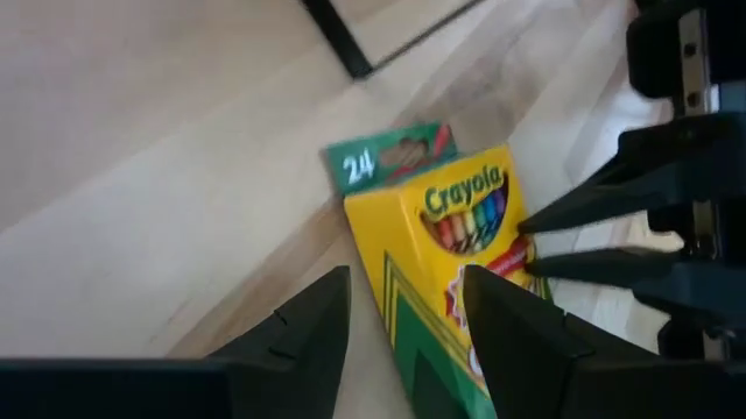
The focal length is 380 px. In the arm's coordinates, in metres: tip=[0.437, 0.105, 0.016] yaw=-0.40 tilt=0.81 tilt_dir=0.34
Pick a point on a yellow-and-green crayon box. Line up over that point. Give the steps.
Yellow-and-green crayon box: pixel (436, 211)
Where the gripper would land: (369, 278)
Gap right in the picture ≈ 0.016 m
Gap up in the picture ≈ 0.022 m
Picture right, in the arm's axes = (cos(yaw), sin(yaw)) = (cos(-0.40), sin(-0.40)) = (0.921, -0.389)
Picture up, in the arm's axes = (-sin(yaw), cos(yaw)) = (0.389, 0.921)
Move = gap right × picture right + gap up × picture up = 0.016 × (0.921, -0.389) + 0.022 × (0.389, 0.921) = (0.023, 0.014) m
New position = tip + move = (0.437, 0.105) + (0.023, 0.014) = (0.460, 0.119) m
Length of the move = √(0.023² + 0.014²) = 0.027 m
Already lined up (within 0.02 m)? 0.027 ≥ 0.02, so no
